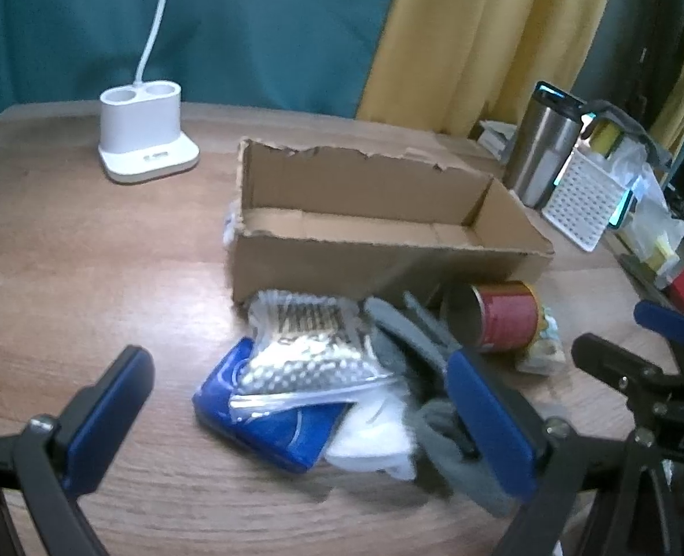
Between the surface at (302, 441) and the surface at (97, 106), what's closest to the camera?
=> The surface at (302, 441)
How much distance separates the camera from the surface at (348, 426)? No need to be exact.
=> 17 centimeters
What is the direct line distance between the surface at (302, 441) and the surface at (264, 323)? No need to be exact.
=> 7 centimeters
